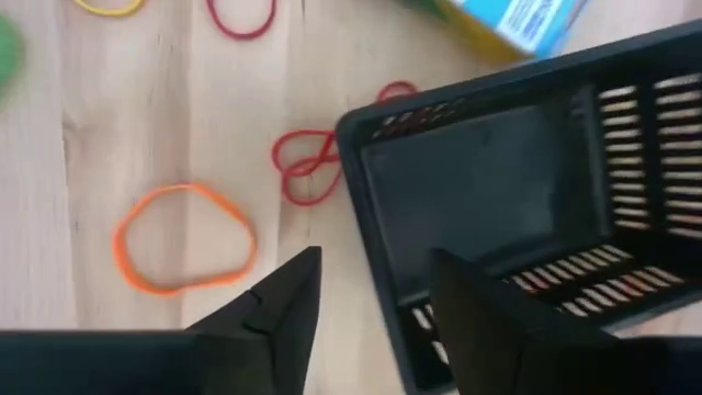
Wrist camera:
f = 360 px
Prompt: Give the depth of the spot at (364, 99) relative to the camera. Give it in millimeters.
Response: 166 millimeters

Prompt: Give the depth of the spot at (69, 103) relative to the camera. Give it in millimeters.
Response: 146 millimeters

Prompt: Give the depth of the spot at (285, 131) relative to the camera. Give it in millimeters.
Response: 163 millimeters

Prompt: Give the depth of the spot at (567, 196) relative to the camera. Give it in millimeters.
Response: 191 millimeters

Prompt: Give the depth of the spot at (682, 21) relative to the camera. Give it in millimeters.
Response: 185 millimeters

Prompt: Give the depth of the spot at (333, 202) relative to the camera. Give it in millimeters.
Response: 173 millimeters

